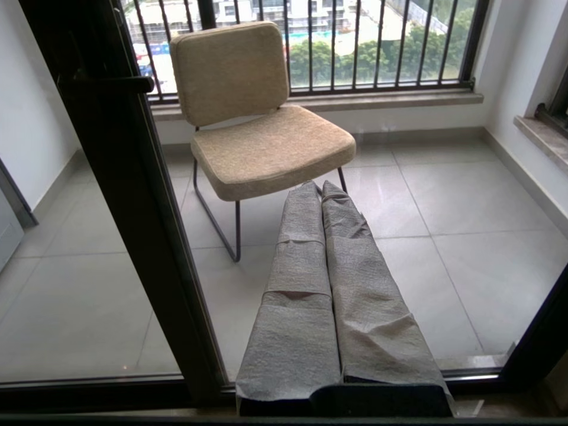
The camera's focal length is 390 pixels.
Find the distance between the surface at column 460, row 347 and the camera.
1) 2.9 feet
2) 4.3 feet
2
Find the distance between the surface at column 516, row 135 and the camera.
1) 6.9 feet
2) 11.4 feet
3) 4.2 feet
1
Find the distance between the surface at column 491, row 120 and the camera.
1) 14.3 feet
2) 7.8 feet
3) 4.2 feet
4) 26.4 feet
2
Find the distance between the surface at column 191, row 236 and the camera.
1) 19.5 feet
2) 10.9 feet
3) 6.1 feet
3
Find the distance between the surface at column 462, row 185 and the camera.
1) 4.4 feet
2) 6.8 feet
2
Find the distance between the surface at column 526, row 167 and the camera.
1) 6.7 feet
2) 1.4 feet
3) 3.1 feet
1
If you stretched a string from the surface at column 273, row 204 straight to the surface at column 462, row 185, how long would it be?
1) 9.4 feet
2) 3.4 feet
3) 5.6 feet
2
I'd like the distance from the camera to the surface at column 273, row 204.
1) 2.6 feet
2) 6.6 feet
3) 4.2 feet
4) 10.5 feet
2
